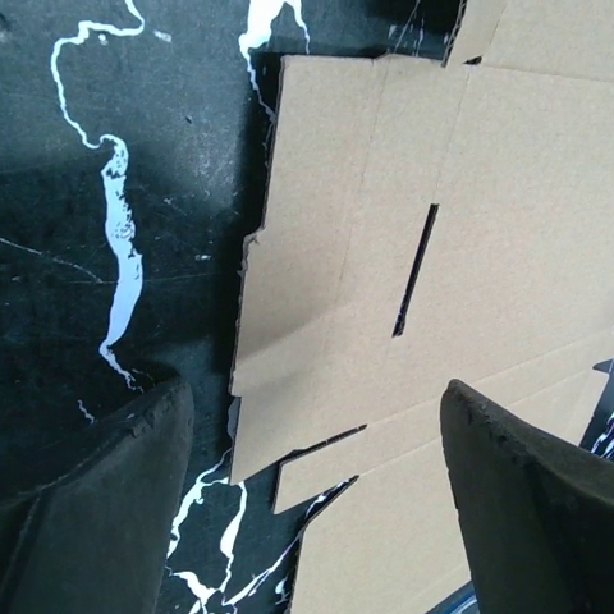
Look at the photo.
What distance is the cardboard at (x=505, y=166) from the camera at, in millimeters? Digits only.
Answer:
184
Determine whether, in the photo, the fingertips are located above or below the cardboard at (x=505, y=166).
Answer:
below
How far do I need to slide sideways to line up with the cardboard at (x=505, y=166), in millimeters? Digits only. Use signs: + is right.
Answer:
64
